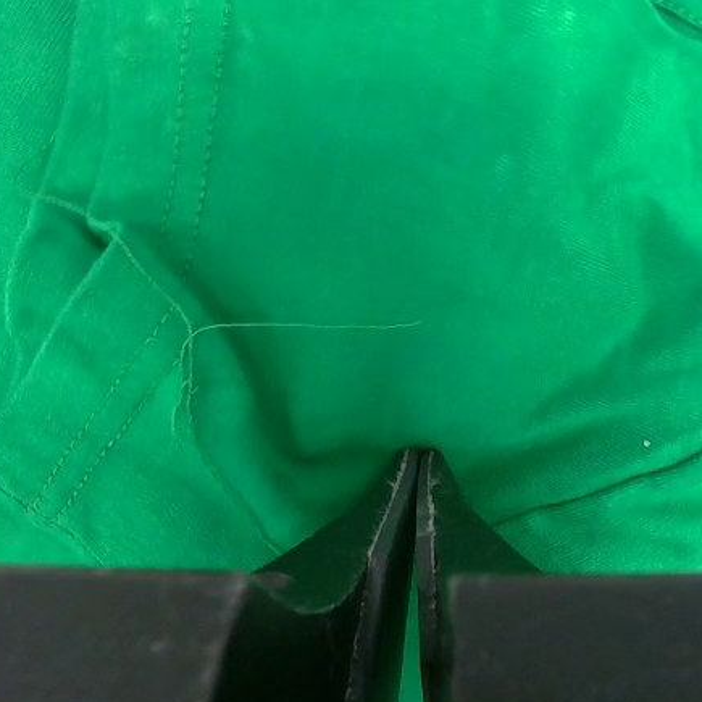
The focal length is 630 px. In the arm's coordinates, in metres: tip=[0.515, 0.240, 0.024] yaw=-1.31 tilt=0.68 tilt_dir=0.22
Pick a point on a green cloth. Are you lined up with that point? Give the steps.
Green cloth: at (622, 254)
Spot straight below the gripper: (417, 467)
Offset right in the picture ≈ 0.044 m
Offset up in the picture ≈ 0.049 m
Picture right, in the arm's axes = (cos(yaw), sin(yaw)) = (cos(-1.31), sin(-1.31)) = (0.258, -0.966)
Picture up, in the arm's axes = (-sin(yaw), cos(yaw)) = (0.966, 0.258)
Move = offset right × picture right + offset up × picture up = 0.044 × (0.258, -0.966) + 0.049 × (0.966, 0.258) = (0.059, -0.030) m
Target = tip + move = (0.515, 0.240) + (0.059, -0.030) = (0.574, 0.210) m
Distance to move = √(0.059² + (-0.030)²) = 0.066 m
Lined up (within 0.02 m)? 0.066 ≥ 0.02, so no
